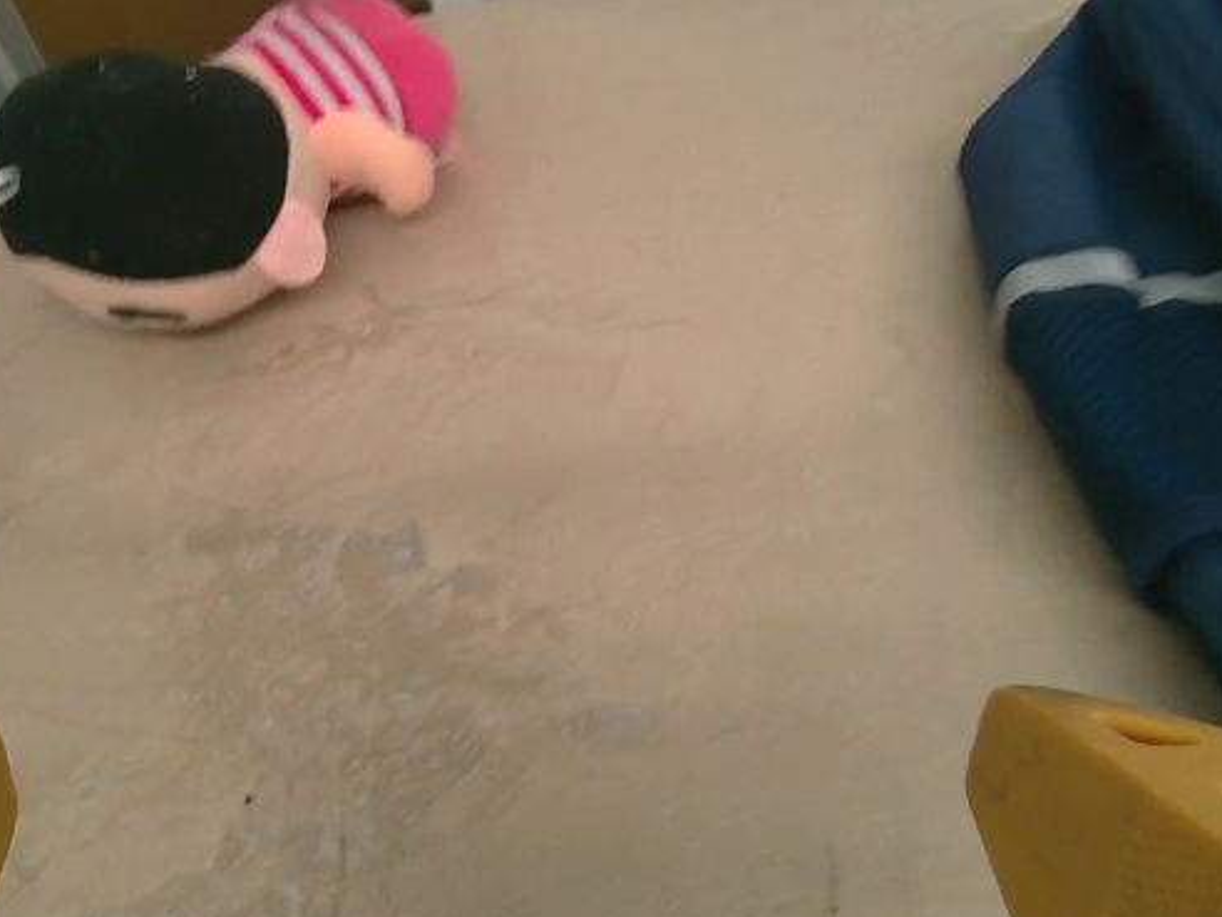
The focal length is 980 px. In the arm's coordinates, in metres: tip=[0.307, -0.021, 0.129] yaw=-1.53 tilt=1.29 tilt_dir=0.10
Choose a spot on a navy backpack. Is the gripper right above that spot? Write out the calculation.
Navy backpack: pixel (1153, 291)
Spot straight below the gripper: below the picture
Error right in the picture ~ 0.143 m
Error up in the picture ~ 0.140 m
Picture right, in the arm's axes = (cos(yaw), sin(yaw)) = (cos(-1.53), sin(-1.53)) = (0.041, -0.999)
Picture up, in the arm's axes = (-sin(yaw), cos(yaw)) = (0.999, 0.041)
Move = error right * picture right + error up * picture up = 0.143 * (0.041, -0.999) + 0.140 * (0.999, 0.041) = (0.146, -0.137) m
Goal = tip + move = (0.307, -0.021) + (0.146, -0.137) = (0.453, -0.158) m
Distance to move = sqrt(0.146**2 + (-0.137)**2) = 0.200 m
Lined up (within 0.02 m)? 0.200 >= 0.02, so no
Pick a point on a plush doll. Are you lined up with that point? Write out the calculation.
Plush doll: pixel (197, 172)
Spot straight below the gripper: below the picture
Error right in the picture ~ -0.105 m
Error up in the picture ~ 0.228 m
Picture right, in the arm's axes = (cos(yaw), sin(yaw)) = (cos(-1.53), sin(-1.53)) = (0.041, -0.999)
Picture up, in the arm's axes = (-sin(yaw), cos(yaw)) = (0.999, 0.041)
Move = error right * picture right + error up * picture up = -0.105 * (0.041, -0.999) + 0.228 * (0.999, 0.041) = (0.223, 0.114) m
Goal = tip + move = (0.307, -0.021) + (0.223, 0.114) = (0.530, 0.093) m
Distance to move = sqrt(0.223**2 + 0.114**2) = 0.250 m
Lined up (within 0.02 m)? 0.250 >= 0.02, so no
